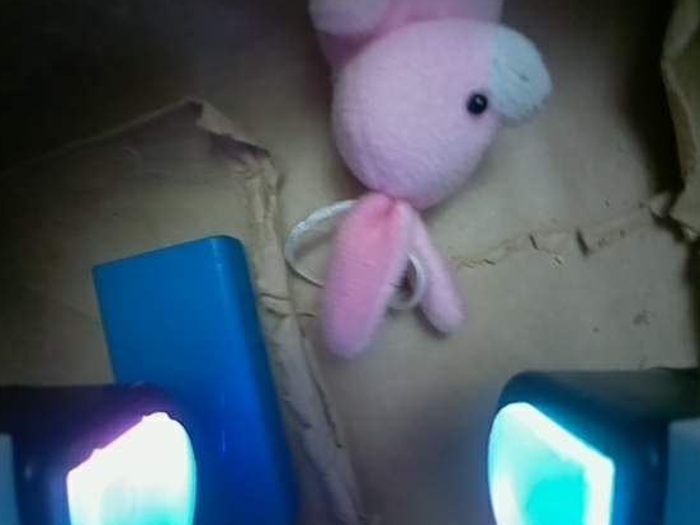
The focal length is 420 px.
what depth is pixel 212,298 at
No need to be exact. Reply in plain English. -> I'd estimate 9cm.
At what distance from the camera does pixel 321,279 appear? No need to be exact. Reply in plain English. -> Maybe 11cm.
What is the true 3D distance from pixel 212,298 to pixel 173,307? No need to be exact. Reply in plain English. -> Looks like 1cm.
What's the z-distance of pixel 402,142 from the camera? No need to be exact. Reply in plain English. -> I'd estimate 9cm.
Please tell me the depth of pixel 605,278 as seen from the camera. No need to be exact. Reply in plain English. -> 12cm or so.
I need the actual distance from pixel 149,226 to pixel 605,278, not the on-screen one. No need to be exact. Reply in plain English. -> Around 13cm.
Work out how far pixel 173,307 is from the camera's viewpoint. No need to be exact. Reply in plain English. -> About 9cm from the camera.
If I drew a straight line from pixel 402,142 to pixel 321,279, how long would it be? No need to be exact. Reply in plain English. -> Looks like 4cm.
